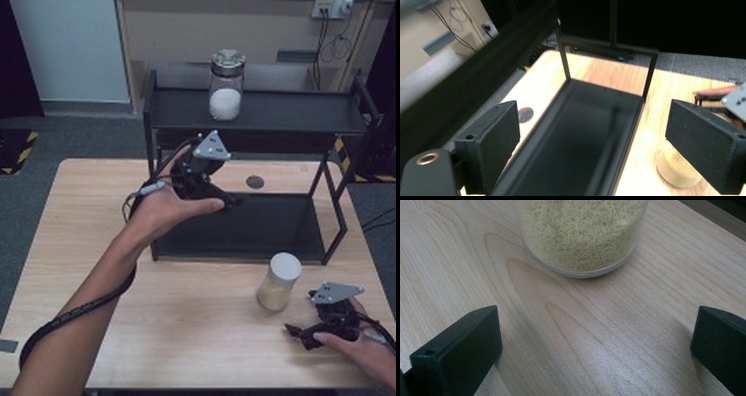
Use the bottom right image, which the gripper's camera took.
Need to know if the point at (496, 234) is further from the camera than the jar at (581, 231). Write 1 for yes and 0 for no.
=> 1
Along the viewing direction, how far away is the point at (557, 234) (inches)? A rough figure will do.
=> Maybe 4 in.
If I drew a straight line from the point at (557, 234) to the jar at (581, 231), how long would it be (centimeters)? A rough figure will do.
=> approx 1 cm
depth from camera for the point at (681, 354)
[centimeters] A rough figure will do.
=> I'd estimate 10 cm.
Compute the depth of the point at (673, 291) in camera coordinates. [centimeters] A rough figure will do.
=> I'd estimate 12 cm.
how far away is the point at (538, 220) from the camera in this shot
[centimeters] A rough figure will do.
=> It's 9 cm away.
